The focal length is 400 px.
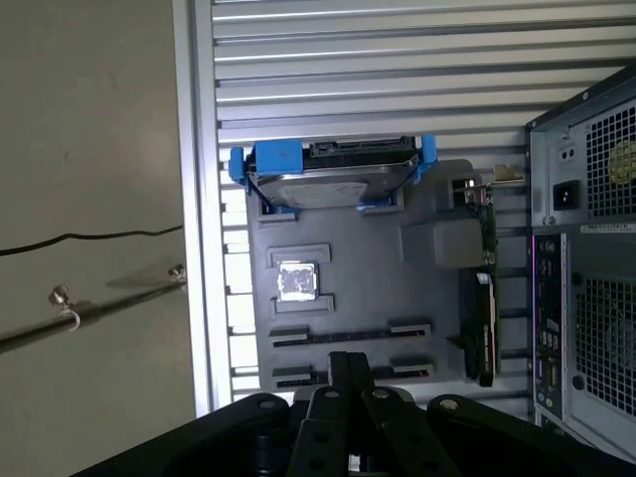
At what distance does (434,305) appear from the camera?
0.371 meters

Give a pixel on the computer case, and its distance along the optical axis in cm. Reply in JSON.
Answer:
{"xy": [591, 250], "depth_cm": 29.2}

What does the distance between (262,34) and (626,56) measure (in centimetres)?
35.1

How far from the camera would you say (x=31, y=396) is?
117.2cm

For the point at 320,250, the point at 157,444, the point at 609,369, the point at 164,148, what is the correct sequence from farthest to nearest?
the point at 164,148 > the point at 320,250 > the point at 609,369 > the point at 157,444

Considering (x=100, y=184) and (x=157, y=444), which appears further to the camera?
(x=100, y=184)

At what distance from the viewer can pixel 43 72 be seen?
1169 mm

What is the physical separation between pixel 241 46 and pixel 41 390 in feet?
4.147

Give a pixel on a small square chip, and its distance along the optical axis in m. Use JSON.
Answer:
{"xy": [296, 282], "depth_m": 0.360}

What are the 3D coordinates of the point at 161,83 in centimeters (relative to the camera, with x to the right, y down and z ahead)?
(-45.9, -45.6, 116.5)

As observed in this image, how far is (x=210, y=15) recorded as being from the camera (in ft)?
1.250

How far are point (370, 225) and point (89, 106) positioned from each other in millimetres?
1139

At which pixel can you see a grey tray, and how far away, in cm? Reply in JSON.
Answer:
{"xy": [420, 300], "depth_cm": 37.1}

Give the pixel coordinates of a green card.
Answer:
(489,236)

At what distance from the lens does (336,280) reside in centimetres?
37.1

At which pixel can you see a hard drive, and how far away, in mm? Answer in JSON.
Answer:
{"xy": [329, 182], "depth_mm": 250}

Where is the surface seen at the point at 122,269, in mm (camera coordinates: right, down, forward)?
(-577, 91, 1169)

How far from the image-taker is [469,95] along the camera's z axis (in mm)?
381

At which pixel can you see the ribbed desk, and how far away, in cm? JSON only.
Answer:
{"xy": [349, 78], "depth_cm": 38.2}

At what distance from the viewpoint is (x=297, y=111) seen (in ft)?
1.253

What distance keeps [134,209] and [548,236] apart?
1.106m

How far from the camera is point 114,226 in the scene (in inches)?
45.84
